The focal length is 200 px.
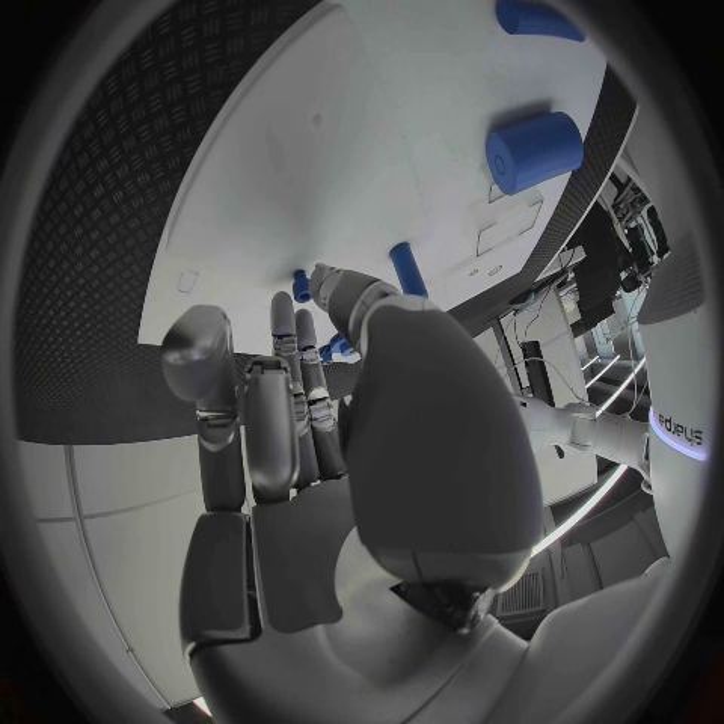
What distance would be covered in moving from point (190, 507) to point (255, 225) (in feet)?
4.980

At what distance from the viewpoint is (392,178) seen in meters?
0.098

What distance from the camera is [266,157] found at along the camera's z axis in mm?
67

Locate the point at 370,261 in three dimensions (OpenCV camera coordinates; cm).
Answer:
(1.1, -6.4, 16.0)

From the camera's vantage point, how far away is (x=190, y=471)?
914 mm

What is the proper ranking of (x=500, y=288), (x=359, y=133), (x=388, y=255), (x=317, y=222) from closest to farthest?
(x=359, y=133) → (x=317, y=222) → (x=388, y=255) → (x=500, y=288)

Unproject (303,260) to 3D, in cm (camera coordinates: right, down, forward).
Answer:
(-3.7, -5.5, 13.3)

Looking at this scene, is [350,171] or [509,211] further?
[509,211]

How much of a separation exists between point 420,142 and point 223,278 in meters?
0.137

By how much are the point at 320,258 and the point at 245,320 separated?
0.086 m

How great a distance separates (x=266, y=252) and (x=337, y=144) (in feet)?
0.224

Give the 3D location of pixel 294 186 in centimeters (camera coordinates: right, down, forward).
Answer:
(-3.1, -6.9, 8.5)

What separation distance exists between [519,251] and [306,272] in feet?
0.961

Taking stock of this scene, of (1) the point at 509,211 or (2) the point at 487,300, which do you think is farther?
(2) the point at 487,300

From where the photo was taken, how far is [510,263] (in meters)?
0.248

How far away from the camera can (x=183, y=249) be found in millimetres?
82

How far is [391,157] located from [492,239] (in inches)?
4.94

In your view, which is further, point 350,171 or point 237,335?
point 237,335

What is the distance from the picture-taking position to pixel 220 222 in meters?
0.083

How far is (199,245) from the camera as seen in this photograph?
8.7 cm

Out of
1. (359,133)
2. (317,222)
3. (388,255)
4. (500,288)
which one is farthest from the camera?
(500,288)

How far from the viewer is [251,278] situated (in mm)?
128

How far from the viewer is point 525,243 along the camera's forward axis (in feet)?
0.677
